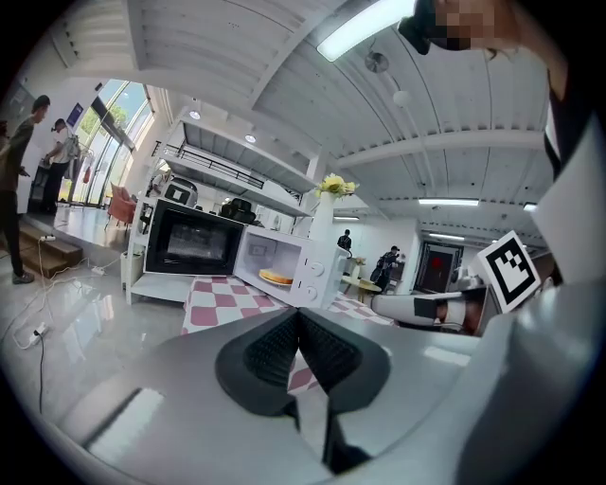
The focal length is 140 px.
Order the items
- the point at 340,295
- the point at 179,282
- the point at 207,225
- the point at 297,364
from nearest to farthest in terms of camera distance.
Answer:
1. the point at 297,364
2. the point at 207,225
3. the point at 340,295
4. the point at 179,282

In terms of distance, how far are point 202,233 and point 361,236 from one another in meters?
4.884

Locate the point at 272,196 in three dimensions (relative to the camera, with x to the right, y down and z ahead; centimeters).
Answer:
(-31.3, -46.8, 152.6)

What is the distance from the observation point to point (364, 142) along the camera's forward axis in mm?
1957

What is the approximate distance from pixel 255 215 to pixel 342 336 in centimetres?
211.2

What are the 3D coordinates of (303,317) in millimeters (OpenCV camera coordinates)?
(2, 59, 98)

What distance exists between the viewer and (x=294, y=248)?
77.1cm

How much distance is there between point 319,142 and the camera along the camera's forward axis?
229.0cm

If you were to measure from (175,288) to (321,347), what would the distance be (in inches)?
71.38

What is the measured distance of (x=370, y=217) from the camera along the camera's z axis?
4561mm

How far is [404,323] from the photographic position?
123mm

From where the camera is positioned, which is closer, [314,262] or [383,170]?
[314,262]

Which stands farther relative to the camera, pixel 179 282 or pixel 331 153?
pixel 331 153

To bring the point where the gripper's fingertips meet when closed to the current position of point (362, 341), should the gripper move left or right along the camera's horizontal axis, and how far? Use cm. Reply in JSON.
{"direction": "right", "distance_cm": 2.0}

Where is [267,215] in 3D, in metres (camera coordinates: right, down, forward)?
(-1.213, -0.858, 5.123)

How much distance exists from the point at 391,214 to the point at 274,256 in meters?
4.765

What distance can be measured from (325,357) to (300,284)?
36.7cm

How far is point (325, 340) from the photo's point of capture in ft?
0.241

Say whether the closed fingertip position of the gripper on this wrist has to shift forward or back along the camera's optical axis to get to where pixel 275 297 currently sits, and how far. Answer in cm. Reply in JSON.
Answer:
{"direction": "forward", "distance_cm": 41.6}

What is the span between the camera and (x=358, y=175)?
117.15 inches

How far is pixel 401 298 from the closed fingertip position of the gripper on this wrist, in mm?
100

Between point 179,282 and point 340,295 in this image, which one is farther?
point 179,282

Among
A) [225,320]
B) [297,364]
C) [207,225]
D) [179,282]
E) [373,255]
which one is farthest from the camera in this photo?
[373,255]

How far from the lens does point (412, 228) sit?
3.736 meters

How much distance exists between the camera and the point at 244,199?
192.6 cm

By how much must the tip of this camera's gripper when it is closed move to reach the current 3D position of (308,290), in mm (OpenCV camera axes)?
(14, 99, 298)

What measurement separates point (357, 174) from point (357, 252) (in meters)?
2.679
